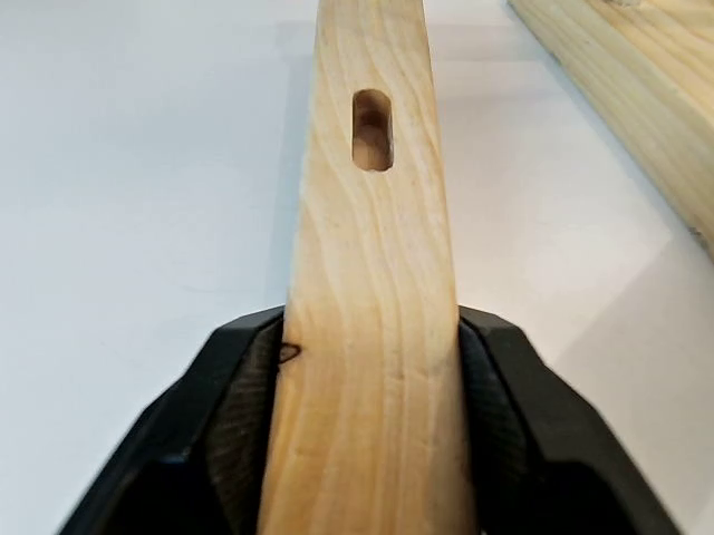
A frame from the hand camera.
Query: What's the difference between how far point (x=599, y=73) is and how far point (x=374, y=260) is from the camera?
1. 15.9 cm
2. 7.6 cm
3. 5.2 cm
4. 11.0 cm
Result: 2.
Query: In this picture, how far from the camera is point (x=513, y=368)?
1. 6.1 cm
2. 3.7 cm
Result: 1.
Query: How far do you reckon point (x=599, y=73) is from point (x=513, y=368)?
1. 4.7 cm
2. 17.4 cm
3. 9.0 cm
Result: 2.
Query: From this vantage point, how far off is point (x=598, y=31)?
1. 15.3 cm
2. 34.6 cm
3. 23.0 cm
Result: 1.
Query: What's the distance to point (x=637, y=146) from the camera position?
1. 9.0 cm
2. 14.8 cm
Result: 2.
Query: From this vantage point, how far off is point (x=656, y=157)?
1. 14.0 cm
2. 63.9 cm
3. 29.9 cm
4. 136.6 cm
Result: 1.
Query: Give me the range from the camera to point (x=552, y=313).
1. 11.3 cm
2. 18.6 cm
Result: 1.
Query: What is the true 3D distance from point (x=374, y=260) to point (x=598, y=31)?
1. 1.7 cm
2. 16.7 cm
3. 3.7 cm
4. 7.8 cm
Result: 2.
